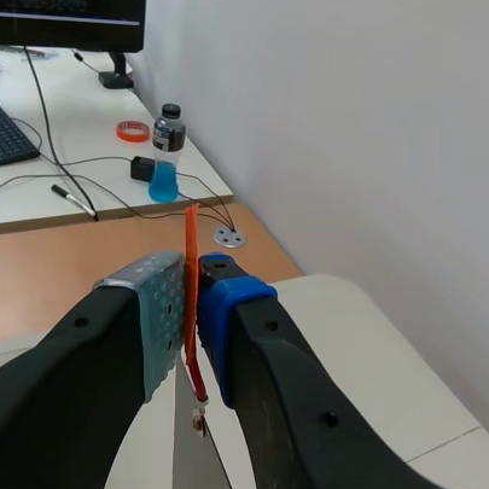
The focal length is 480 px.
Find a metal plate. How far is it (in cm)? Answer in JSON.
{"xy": [227, 238], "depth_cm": 103.9}
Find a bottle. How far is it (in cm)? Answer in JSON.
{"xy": [169, 135], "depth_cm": 98.2}
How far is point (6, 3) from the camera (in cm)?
113.2
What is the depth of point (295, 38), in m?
0.881
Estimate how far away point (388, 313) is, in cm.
80.5
